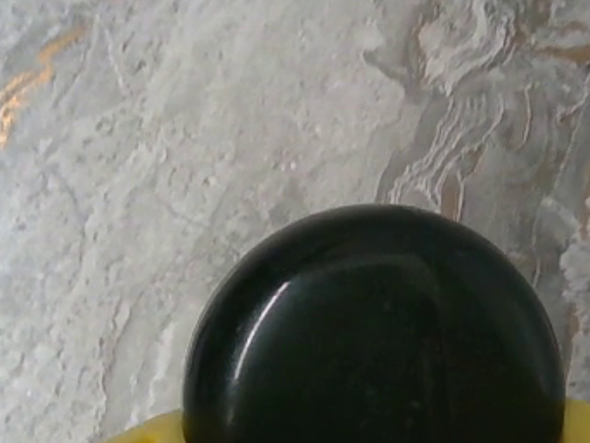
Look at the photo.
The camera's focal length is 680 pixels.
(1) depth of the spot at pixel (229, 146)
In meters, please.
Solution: Approx. 0.165 m.
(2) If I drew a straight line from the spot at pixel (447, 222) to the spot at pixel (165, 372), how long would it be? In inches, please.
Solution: Approx. 3.9 in.
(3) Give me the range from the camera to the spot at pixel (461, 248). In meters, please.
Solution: Approx. 0.082 m.
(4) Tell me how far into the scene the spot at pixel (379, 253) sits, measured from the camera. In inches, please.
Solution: Approx. 3.2 in.
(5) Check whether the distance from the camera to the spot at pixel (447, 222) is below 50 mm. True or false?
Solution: False.
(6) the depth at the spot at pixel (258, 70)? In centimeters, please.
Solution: Approx. 16.6 cm.
